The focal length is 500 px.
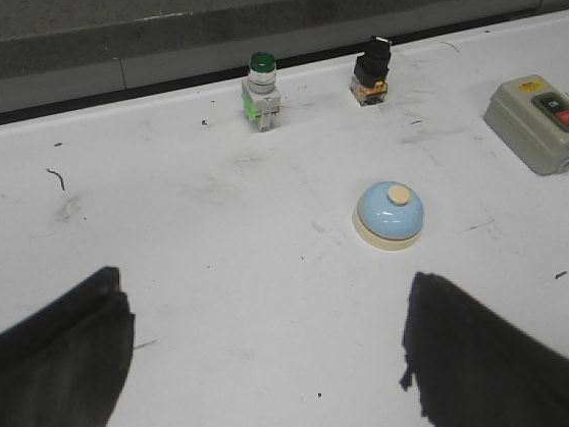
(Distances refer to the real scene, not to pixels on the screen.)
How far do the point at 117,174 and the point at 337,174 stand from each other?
0.701ft

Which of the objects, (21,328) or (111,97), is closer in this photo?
(21,328)

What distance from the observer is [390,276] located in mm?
436

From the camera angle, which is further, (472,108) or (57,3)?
(472,108)

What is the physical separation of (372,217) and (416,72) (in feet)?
0.847

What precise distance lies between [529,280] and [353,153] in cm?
20.0

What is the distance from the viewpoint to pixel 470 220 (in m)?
0.480

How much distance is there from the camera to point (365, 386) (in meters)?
0.377

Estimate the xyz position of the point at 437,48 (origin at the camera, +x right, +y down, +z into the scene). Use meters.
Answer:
(0.197, -0.212, 0.641)

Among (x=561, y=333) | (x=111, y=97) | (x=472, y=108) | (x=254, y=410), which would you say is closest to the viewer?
(x=254, y=410)

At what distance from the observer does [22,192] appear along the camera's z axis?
1.487 feet

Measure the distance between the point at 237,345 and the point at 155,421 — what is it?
76mm

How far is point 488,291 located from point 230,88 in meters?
0.339

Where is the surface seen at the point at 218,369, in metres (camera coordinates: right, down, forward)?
(-0.049, 0.115, 0.374)

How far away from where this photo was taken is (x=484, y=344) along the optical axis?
0.086 metres

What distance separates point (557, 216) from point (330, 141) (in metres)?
0.231

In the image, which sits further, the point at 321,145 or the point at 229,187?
the point at 321,145

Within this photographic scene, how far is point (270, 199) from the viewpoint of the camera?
0.475 meters

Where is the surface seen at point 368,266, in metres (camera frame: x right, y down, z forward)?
(0.073, 0.046, 0.439)

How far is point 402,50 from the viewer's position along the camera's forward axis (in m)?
0.632

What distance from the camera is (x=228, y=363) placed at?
37.8 centimetres

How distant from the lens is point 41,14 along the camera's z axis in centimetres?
45.6

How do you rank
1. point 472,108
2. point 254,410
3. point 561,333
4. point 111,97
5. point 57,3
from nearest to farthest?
point 254,410 → point 561,333 → point 57,3 → point 111,97 → point 472,108
